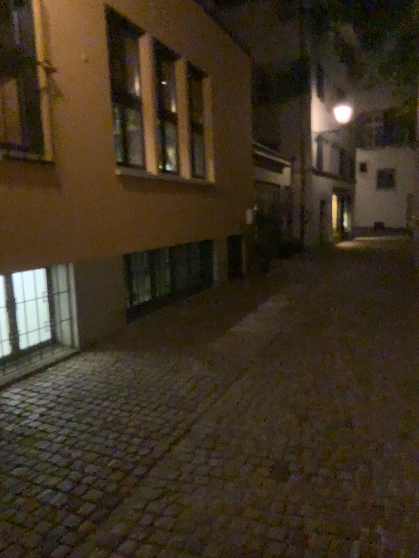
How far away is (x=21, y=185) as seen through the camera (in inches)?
171

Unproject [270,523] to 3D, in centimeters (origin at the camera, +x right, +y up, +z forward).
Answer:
(31, -125, 228)

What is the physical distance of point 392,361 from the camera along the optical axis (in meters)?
4.45

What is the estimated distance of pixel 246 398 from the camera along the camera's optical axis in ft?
12.5

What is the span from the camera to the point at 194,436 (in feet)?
10.6

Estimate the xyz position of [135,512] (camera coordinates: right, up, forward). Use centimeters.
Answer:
(-39, -129, 245)

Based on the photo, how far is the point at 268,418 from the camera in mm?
3434

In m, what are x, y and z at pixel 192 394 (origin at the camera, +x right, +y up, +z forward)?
(-0.14, -1.05, 3.94)

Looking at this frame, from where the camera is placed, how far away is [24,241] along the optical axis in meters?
4.41

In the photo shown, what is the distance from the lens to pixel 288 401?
373 centimetres

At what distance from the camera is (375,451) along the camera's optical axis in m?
2.88

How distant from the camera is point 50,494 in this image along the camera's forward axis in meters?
2.61

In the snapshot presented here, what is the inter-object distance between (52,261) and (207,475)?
2.95m

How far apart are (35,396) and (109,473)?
1.42 m

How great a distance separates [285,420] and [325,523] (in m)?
1.13

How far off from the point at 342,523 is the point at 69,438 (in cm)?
192
